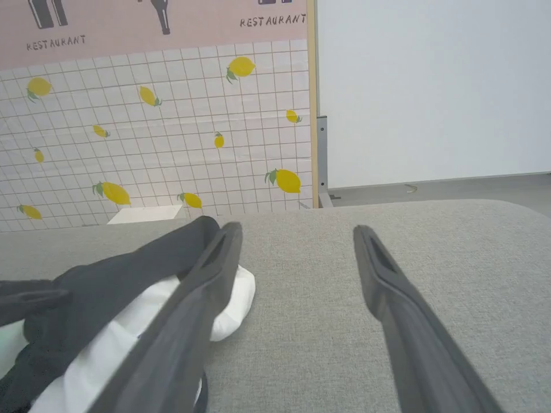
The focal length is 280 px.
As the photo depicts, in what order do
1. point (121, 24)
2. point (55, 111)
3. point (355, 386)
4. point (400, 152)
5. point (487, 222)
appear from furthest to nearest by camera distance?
point (400, 152) > point (55, 111) > point (121, 24) > point (487, 222) > point (355, 386)

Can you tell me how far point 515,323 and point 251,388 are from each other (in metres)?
0.232

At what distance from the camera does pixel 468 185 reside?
4.007 feet

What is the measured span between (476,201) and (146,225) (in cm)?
53.6

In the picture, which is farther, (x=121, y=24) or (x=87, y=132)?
(x=87, y=132)

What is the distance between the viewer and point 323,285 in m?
0.288

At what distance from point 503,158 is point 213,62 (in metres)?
1.132

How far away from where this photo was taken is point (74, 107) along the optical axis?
84.6cm

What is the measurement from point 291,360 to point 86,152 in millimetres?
974

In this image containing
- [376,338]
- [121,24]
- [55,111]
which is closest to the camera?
[376,338]

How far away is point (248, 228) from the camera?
41.2cm

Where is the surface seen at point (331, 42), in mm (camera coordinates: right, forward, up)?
(180, 893, 528)

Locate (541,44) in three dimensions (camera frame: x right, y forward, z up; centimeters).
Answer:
(89.3, 86.8, 54.6)

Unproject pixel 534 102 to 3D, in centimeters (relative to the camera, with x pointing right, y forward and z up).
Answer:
(94.5, 95.9, 38.1)

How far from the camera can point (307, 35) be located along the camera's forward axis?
29.25 inches

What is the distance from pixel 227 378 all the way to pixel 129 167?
0.884 meters

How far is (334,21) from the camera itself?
2.833 ft

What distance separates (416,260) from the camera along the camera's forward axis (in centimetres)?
31.2

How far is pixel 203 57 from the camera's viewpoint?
0.775m

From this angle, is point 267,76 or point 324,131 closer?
point 267,76

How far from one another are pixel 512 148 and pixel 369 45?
0.708m

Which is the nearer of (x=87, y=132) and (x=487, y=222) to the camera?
(x=487, y=222)

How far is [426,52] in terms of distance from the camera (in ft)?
2.945
